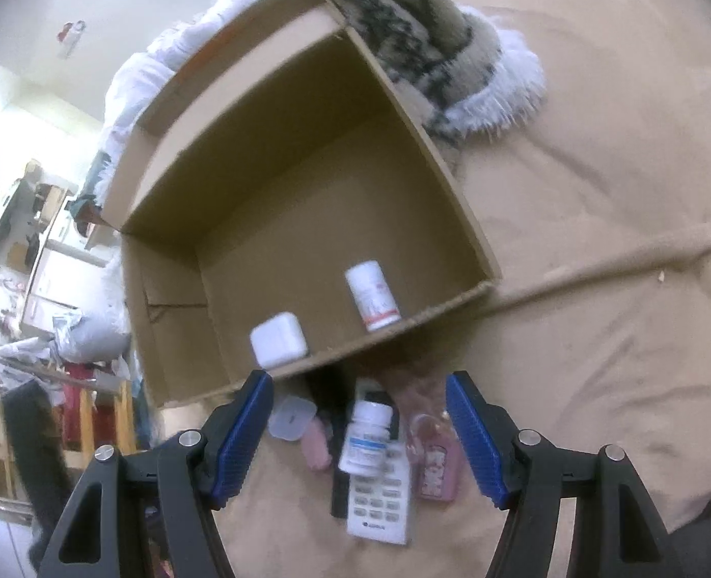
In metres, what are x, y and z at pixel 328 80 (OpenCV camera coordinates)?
(-0.020, -0.151, 0.190)

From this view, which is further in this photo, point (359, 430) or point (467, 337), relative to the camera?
point (467, 337)

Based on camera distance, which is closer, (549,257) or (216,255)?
(549,257)

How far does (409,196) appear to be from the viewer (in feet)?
0.76

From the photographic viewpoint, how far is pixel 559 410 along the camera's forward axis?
0.15 meters

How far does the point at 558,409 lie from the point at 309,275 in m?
0.22

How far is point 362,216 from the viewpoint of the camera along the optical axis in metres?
0.25

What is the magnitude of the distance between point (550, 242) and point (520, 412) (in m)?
0.11

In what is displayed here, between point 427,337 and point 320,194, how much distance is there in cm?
15.2

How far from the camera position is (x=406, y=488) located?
168mm

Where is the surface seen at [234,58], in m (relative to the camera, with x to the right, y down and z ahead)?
(-0.141, -0.267, 0.270)

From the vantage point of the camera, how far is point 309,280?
0.27m

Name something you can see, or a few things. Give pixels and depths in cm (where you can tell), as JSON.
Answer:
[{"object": "clear lidded container", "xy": [291, 418]}, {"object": "white pill bottle", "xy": [366, 440], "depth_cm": 17.1}, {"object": "tan bedcover", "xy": [618, 300], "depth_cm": 14.5}, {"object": "white remote control", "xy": [379, 503], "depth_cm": 17.1}]

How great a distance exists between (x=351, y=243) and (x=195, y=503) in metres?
0.22

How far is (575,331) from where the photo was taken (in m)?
0.16

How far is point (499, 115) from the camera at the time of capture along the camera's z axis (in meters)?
0.21

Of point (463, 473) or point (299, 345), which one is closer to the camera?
point (463, 473)

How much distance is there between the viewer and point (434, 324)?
21.1cm
